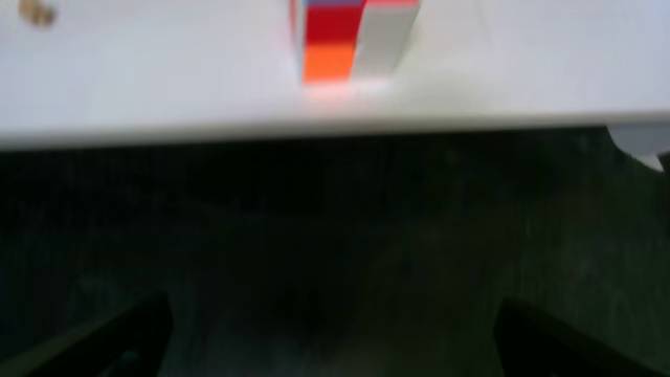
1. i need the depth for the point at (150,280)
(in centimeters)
The camera is separated from the point at (150,280) by 22.5cm.
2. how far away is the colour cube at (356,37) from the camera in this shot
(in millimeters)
The camera is separated from the colour cube at (356,37) by 165mm.
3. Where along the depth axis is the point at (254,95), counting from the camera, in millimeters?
The point at (254,95) has a depth from the camera of 181mm.
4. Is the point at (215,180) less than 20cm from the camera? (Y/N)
N
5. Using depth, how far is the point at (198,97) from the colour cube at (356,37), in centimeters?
The actual distance between the point at (198,97) and the colour cube at (356,37) is close to 8.6cm.
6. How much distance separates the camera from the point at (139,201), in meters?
The estimated depth of the point at (139,201) from the camera is 0.243m.
